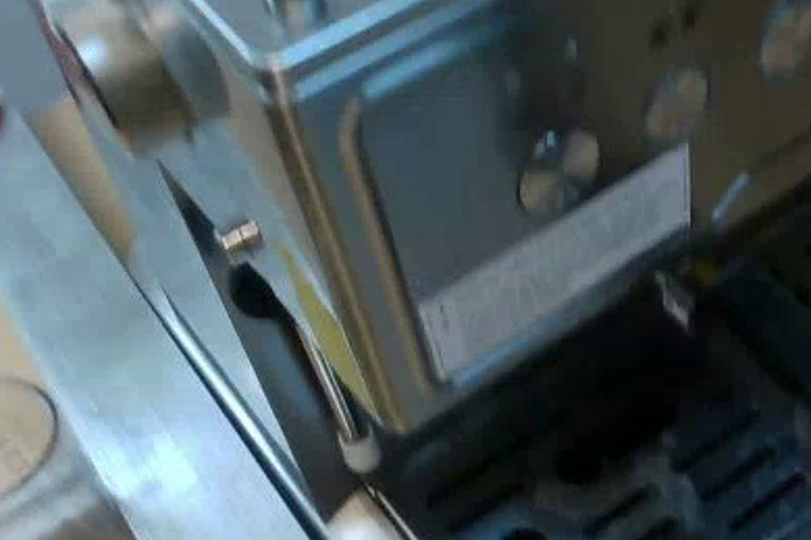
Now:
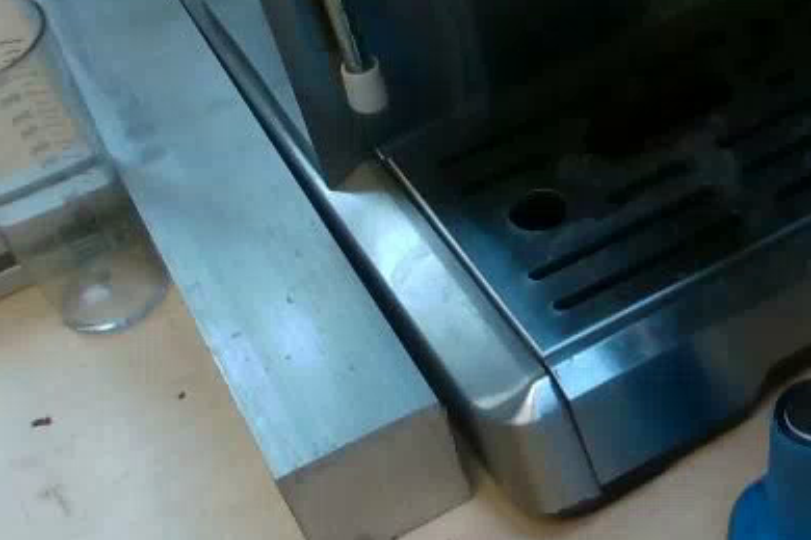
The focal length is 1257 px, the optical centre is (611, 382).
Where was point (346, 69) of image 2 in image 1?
[343, 439]
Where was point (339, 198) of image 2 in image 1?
[337, 535]
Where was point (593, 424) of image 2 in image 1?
out of view
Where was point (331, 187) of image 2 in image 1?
[326, 521]
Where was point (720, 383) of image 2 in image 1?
out of view
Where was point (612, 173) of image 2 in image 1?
[584, 503]
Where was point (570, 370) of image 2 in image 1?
out of view
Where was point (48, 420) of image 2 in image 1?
out of view
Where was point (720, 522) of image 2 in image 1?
out of view
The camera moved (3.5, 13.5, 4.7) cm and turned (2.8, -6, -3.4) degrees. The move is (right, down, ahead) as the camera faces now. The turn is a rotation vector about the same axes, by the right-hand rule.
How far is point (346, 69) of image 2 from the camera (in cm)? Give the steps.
Same point in image 1: (343, 439)
Lens distortion: small
Corrected for the turn = (343, 439) rotated by (-2.8, 6, 3.4) degrees = (473, 487)
Parallax in y = 487 - 69 = 418 px
Pixels from centre = 487 - 382 = 105 px
Depth = (focal length * move down - pixels from centre * move ahead) / parallax = (1257 * 13.5 - 105 * 4.7) / 418 = (16969.5 - 493.5) / 418 = 16476 / 418 = 39.4 cm
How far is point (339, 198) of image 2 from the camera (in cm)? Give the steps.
Same point in image 1: (337, 535)
Lens distortion: small
Corrected for the turn = (337, 535) rotated by (-2.8, 6, 3.4) degrees = (461, 582)
Parallax in y = 582 - 198 = 384 px
Pixels from centre = 582 - 382 = 200 px
Depth = (focal length * move down - pixels from centre * move ahead) / parallax = (1257 * 13.5 - 200 * 4.7) / 384 = (16969.5 - 940) / 384 = 16029.5 / 384 = 41.7 cm
